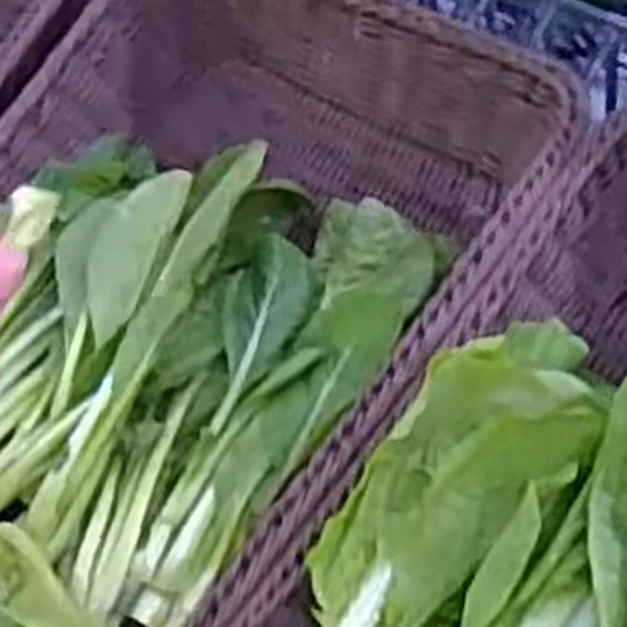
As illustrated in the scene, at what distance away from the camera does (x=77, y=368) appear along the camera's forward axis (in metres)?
0.66

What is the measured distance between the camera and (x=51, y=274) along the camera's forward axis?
704 mm

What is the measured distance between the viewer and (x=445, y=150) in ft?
2.36

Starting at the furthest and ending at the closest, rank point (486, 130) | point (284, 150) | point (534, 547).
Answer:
point (284, 150), point (486, 130), point (534, 547)

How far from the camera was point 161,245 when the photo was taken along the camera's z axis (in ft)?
2.22

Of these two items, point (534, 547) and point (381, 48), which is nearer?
point (534, 547)

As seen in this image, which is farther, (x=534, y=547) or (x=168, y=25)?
(x=168, y=25)

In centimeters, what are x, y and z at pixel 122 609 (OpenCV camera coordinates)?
(-9.5, 14.8, 61.9)

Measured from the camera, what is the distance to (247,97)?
31.91 inches

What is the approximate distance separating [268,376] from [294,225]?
10.8cm

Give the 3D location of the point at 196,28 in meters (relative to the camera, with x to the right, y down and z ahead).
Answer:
(-0.071, -0.170, 0.781)

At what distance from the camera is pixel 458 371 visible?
1.681 feet

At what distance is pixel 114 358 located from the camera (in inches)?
25.31

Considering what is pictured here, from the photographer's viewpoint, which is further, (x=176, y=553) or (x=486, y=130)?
(x=486, y=130)

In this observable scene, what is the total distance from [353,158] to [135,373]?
0.651ft

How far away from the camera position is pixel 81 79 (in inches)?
29.67

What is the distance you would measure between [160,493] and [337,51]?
0.27 metres

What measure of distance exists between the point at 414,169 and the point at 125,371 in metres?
0.21

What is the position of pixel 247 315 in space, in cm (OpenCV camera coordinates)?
(-3.4, 0.1, 64.9)

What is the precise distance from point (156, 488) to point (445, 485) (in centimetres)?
19.4

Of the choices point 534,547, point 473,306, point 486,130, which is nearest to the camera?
point 534,547

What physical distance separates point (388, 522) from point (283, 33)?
1.140 ft

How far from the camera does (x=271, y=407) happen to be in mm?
636
